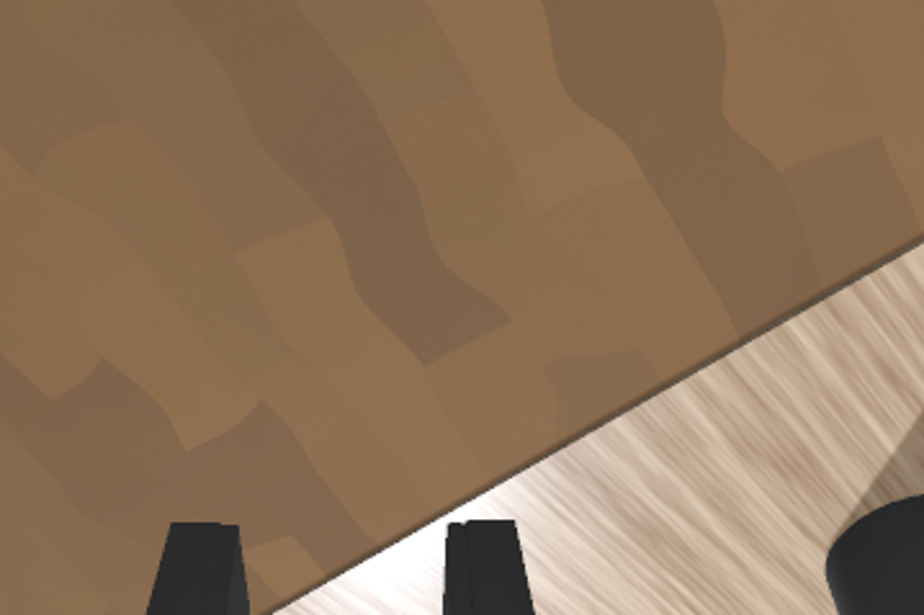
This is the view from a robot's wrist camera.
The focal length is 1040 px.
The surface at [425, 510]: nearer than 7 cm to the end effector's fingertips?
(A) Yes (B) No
B
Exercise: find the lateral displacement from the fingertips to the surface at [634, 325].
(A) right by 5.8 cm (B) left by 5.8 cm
A
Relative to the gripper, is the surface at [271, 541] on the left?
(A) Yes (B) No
A
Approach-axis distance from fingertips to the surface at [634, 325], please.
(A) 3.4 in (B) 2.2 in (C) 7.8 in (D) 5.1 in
A
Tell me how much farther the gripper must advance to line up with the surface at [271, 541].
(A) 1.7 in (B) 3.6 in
B
